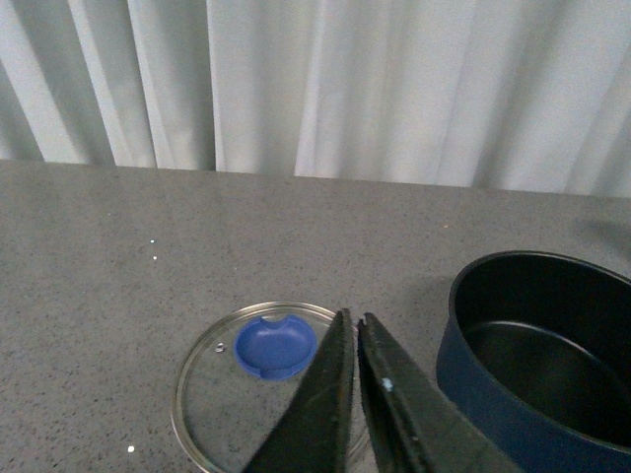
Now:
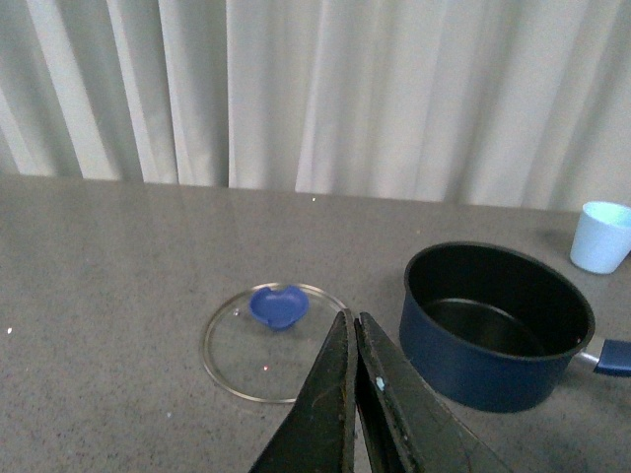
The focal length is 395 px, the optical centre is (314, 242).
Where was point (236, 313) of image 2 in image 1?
[219, 349]
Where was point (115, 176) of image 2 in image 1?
[82, 159]
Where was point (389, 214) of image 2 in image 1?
[409, 203]
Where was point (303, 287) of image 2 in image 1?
[307, 309]
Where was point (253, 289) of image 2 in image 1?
[243, 313]
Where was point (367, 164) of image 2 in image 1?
[381, 142]
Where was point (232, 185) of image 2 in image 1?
[220, 168]
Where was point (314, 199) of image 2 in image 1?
[317, 185]
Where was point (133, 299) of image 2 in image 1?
[88, 324]
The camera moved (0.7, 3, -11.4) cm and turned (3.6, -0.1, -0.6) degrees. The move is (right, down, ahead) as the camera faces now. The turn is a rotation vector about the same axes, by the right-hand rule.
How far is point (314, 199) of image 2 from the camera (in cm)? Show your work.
In image 1: (317, 185)
Lens distortion: small
Without the rotation = (317, 185) rotated by (-3.6, 0.1, 0.6) degrees = (318, 210)
Parallax in y = 210 - 199 = 11 px
Pixels from centre = 210 - 242 = -32 px
Depth = (focal length * move down - pixels from centre * move ahead) / parallax = (395 * 3 - (-32) * (-11.4)) / 11 = (1185 - 364.8) / 11 = 820.2 / 11 = 74.6 cm
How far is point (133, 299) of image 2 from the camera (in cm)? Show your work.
In image 1: (88, 324)
Lens distortion: small
Without the rotation = (88, 324) rotated by (-3.6, 0.1, 0.6) degrees = (85, 348)
Parallax in y = 348 - 299 = 49 px
Pixels from centre = 348 - 242 = 106 px
Depth = (focal length * move down - pixels from centre * move ahead) / parallax = (395 * 3 - 106 * (-11.4)) / 49 = (1185 - (-1208.4)) / 49 = 2393.4 / 49 = 48.8 cm
